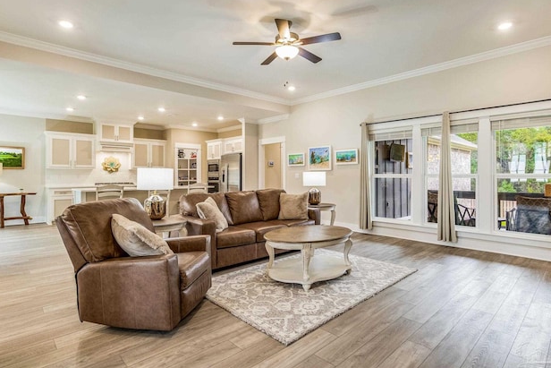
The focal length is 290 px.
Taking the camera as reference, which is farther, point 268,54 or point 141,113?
point 141,113

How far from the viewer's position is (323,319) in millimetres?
2375

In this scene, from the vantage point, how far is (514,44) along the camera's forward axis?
13.1 feet

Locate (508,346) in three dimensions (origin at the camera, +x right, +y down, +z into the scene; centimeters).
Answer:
(160, 112, 201)

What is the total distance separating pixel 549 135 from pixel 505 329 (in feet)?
10.5

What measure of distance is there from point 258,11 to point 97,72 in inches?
109

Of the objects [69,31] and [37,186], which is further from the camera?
[37,186]

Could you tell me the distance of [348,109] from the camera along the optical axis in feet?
20.0

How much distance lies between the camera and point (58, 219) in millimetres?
2238

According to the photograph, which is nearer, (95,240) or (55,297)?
(95,240)

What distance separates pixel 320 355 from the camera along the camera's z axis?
1.94 metres

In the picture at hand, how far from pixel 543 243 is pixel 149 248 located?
16.1ft

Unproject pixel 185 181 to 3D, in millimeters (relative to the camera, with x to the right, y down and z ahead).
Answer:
(-2817, -85, 9277)

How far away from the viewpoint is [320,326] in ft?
7.54

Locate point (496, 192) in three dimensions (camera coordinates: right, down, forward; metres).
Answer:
(3.35, 0.14, 4.43)

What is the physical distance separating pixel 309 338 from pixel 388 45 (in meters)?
3.84

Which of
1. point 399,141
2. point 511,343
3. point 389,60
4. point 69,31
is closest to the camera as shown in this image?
point 511,343

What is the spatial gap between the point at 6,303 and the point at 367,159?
543 cm

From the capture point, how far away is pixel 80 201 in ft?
24.0

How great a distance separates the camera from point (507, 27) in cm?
353

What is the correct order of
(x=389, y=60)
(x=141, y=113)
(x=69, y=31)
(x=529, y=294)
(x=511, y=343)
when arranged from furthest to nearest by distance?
1. (x=141, y=113)
2. (x=389, y=60)
3. (x=69, y=31)
4. (x=529, y=294)
5. (x=511, y=343)

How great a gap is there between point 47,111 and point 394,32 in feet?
25.8

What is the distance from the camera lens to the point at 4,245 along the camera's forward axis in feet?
16.5
